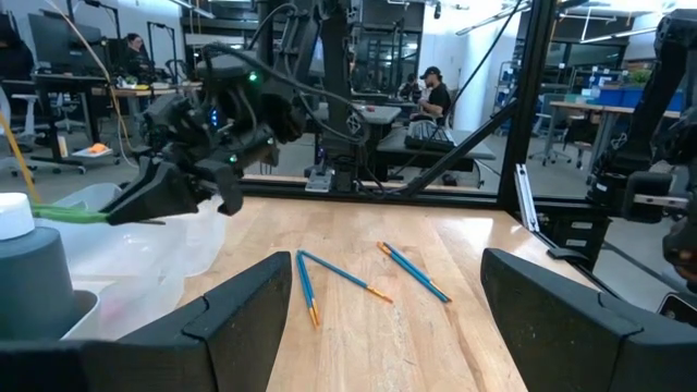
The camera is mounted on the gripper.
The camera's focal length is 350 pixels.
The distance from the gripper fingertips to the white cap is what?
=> About 23.8 centimeters.
